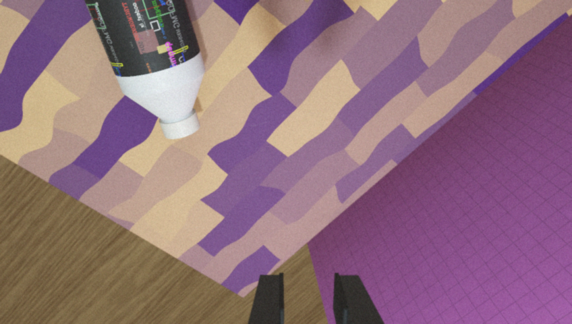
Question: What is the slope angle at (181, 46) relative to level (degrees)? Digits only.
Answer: 47

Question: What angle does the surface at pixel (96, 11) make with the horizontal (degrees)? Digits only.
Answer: 43

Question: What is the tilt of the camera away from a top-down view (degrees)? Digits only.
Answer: 30

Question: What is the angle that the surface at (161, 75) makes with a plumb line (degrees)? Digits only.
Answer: 80

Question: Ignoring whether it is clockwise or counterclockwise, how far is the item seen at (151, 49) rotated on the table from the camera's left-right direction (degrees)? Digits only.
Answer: 79

